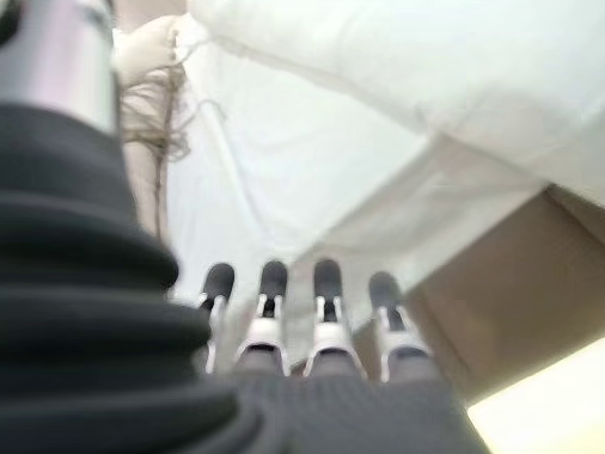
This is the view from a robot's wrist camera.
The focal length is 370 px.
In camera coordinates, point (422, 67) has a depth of 424 mm.
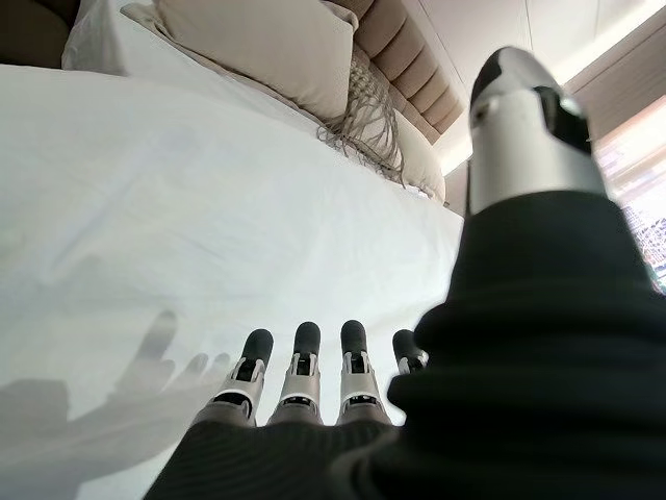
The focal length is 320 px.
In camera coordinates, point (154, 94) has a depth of 408 mm.
